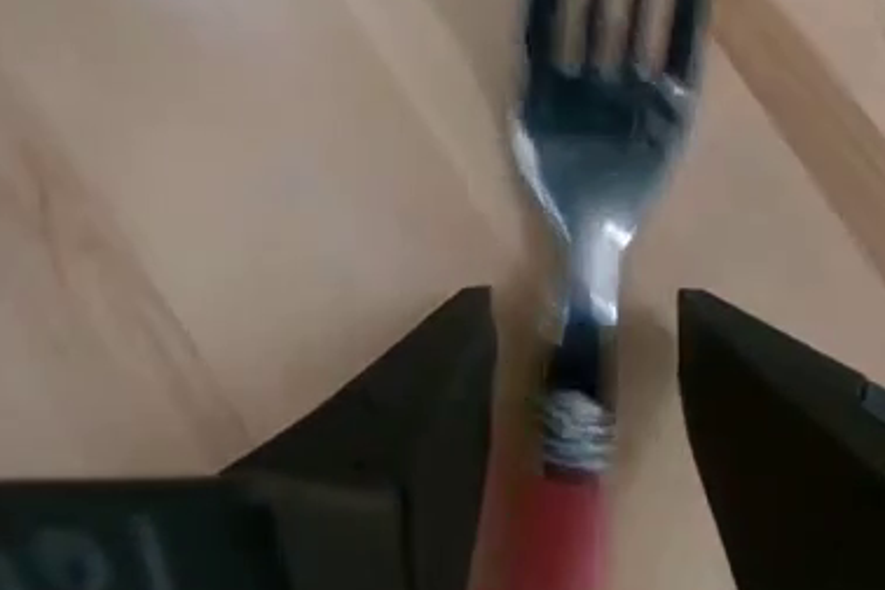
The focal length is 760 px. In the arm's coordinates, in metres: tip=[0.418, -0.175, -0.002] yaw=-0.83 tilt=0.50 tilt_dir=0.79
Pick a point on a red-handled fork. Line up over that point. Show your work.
Red-handled fork: pixel (581, 209)
Going straight down, the gripper lands at: (593, 314)
Offset right in the picture: about -0.001 m
Offset up in the picture: about 0.015 m
Picture right, in the arm's axes = (cos(yaw), sin(yaw)) = (cos(-0.83), sin(-0.83)) = (0.675, -0.738)
Picture up, in the arm's axes = (-sin(yaw), cos(yaw)) = (0.738, 0.675)
Move = offset right * picture right + offset up * picture up = -0.001 * (0.675, -0.738) + 0.015 * (0.738, 0.675) = (0.010, 0.011) m
Target = tip + move = (0.418, -0.175) + (0.010, 0.011) = (0.428, -0.164) m
Distance to move = sqrt(0.010^2 + 0.011^2) = 0.015 m
Already lined up (within 0.02 m)? 0.015 < 0.02, so yes
